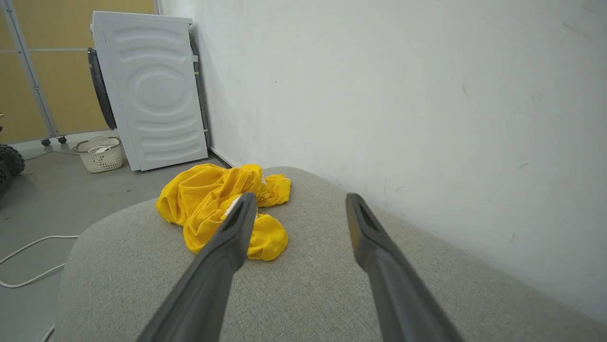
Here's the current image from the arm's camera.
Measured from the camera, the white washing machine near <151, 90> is 138.2 cm away.
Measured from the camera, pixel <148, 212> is 45.0 cm away.
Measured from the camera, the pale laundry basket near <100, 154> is 145.4 cm away.
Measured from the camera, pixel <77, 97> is 190.4 cm away.
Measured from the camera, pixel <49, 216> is 108.3 cm away.
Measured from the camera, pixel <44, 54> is 170.1 cm away.
